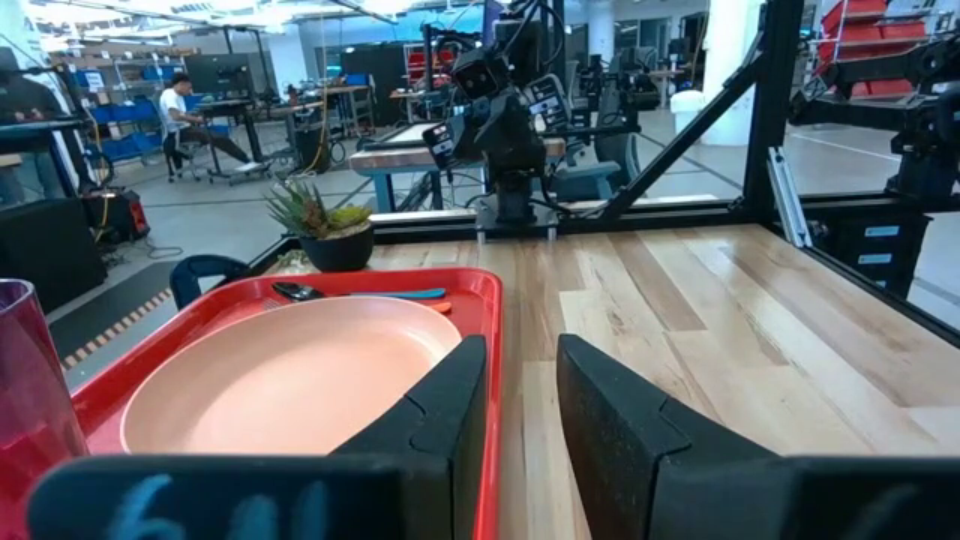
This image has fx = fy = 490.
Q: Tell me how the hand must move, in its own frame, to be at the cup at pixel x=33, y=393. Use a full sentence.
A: The TCP reaches the cup at pixel x=33, y=393 after a tool-frame translation of 224 mm to the left, 76 mm down and 98 mm forward.
